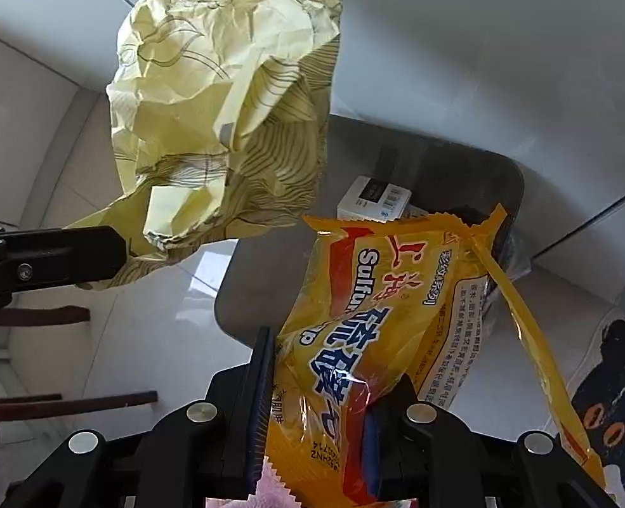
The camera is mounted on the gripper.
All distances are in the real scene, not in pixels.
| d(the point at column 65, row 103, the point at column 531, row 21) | 1108 millimeters |
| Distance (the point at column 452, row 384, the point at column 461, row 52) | 145 millimeters |
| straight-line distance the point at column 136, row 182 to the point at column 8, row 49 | 963 millimeters |
